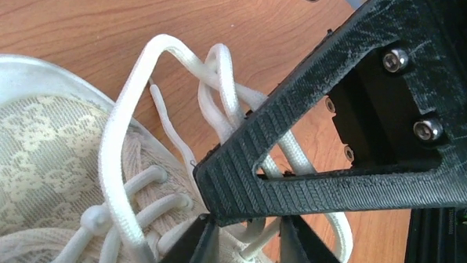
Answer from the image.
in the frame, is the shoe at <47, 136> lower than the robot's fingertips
no
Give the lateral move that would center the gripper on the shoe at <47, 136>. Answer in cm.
left 8.0 cm
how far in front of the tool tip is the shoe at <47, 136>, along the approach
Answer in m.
0.034 m
